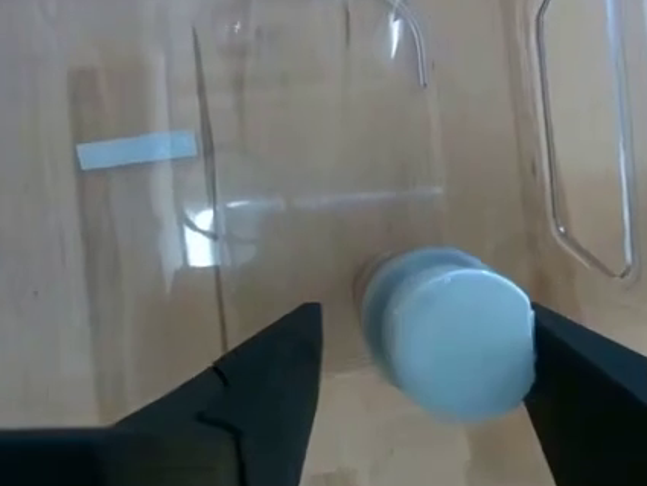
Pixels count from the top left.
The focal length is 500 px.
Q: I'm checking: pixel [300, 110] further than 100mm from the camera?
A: Yes.
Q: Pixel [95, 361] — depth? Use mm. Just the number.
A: 182
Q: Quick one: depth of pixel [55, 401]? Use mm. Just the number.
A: 182
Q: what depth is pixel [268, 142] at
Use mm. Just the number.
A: 184
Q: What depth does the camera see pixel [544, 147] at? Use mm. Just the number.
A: 188
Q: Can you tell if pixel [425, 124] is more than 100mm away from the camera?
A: Yes.
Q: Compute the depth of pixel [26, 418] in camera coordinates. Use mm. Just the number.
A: 181
